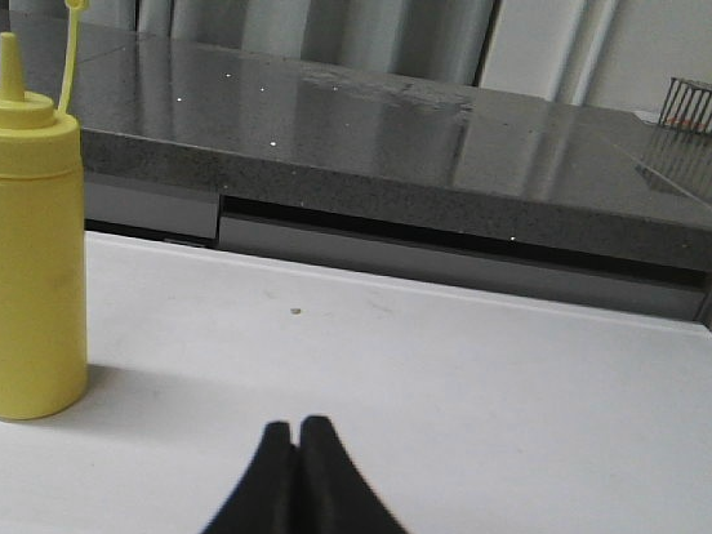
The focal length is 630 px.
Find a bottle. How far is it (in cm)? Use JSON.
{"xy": [12, 147], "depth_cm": 28.7}
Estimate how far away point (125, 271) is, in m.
0.532
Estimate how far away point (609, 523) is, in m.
0.354
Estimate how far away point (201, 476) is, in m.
0.341
